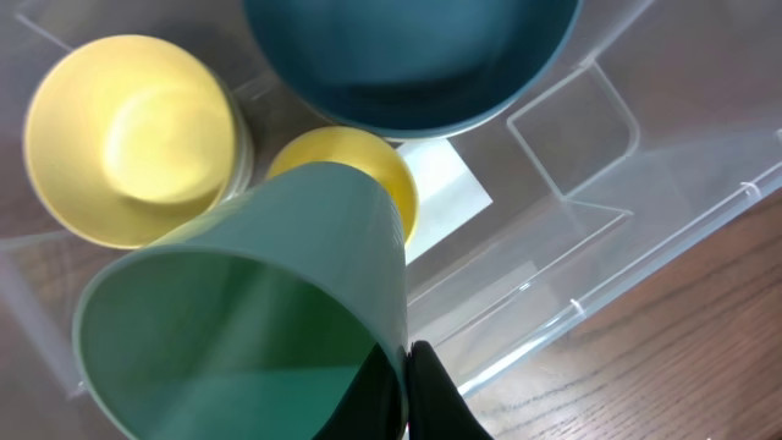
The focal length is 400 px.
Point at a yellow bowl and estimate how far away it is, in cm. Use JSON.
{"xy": [131, 130], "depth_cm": 26.6}
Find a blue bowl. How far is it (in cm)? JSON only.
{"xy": [408, 67], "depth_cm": 24.8}
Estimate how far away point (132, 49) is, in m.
0.227
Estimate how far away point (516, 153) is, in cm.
28.3
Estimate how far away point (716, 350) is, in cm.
28.5
